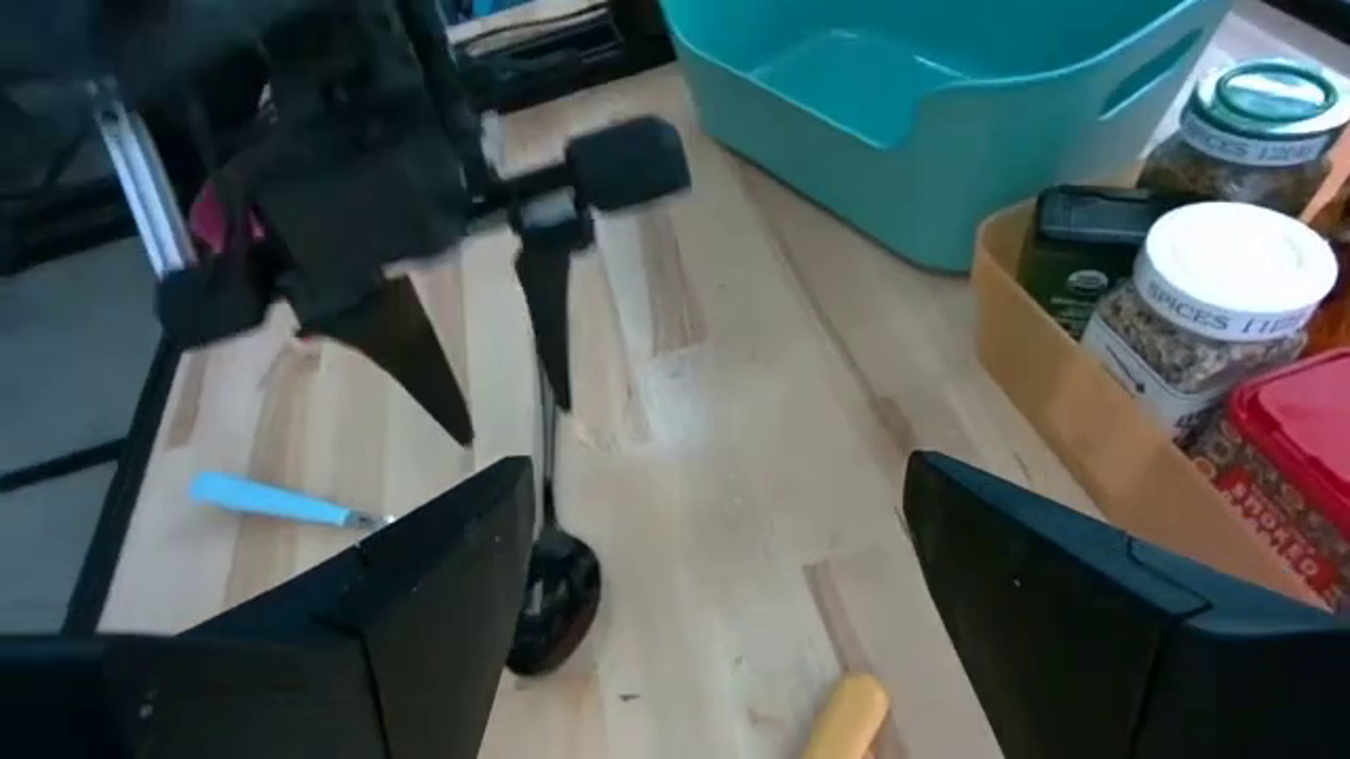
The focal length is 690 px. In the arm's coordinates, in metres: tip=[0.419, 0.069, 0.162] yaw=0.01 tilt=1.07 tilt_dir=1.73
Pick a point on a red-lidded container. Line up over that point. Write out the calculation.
Red-lidded container: pixel (1273, 452)
Where the gripper would land: (827, 729)
Gap right in the image ≈ 0.133 m
Gap up in the image ≈ 0.048 m
Image right, in the arm's axes = (cos(yaw), sin(yaw)) = (cos(0.01), sin(0.01)) = (1.000, 0.010)
Image up, in the arm's axes = (-sin(yaw), cos(yaw)) = (-0.010, 1.000)
Move = gap right · image right + gap up · image up = 0.133 · (1.000, 0.010) + 0.048 · (-0.010, 1.000) = (0.133, 0.049) m
Target = tip + move = (0.419, 0.069) + (0.133, 0.049) = (0.552, 0.118) m
Length of the move = √(0.133² + 0.049²) = 0.142 m
Already lined up (within 0.02 m)? 0.142 ≥ 0.02, so no
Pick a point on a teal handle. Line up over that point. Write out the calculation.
Teal handle: pixel (237, 494)
Where the gripper would land: (827, 729)
Gap right in the image ≈ -0.270 m
Gap up in the image ≈ 0.114 m
Image right, in the arm's axes = (cos(yaw), sin(yaw)) = (cos(0.01), sin(0.01)) = (1.000, 0.010)
Image up, in the arm's axes = (-sin(yaw), cos(yaw)) = (-0.010, 1.000)
Move = gap right · image right + gap up · image up = -0.270 · (1.000, 0.010) + 0.114 · (-0.010, 1.000) = (-0.271, 0.111) m
Target = tip + move = (0.419, 0.069) + (-0.271, 0.111) = (0.148, 0.180) m
Length of the move = √((-0.271)² + 0.111²) = 0.293 m
Already lined up (within 0.02 m)? 0.293 ≥ 0.02, so no
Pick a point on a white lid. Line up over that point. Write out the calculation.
White lid: pixel (1235, 264)
Where the gripper would land: (827, 729)
Gap right in the image ≈ 0.134 m
Gap up in the image ≈ 0.091 m
Image right, in the arm's axes = (cos(yaw), sin(yaw)) = (cos(0.01), sin(0.01)) = (1.000, 0.010)
Image up, in the arm's axes = (-sin(yaw), cos(yaw)) = (-0.010, 1.000)
Move = gap right · image right + gap up · image up = 0.134 · (1.000, 0.010) + 0.091 · (-0.010, 1.000) = (0.133, 0.092) m
Target = tip + move = (0.419, 0.069) + (0.133, 0.092) = (0.552, 0.161) m
Length of the move = √(0.133² + 0.092²) = 0.162 m
Already lined up (within 0.02 m)? 0.162 ≥ 0.02, so no
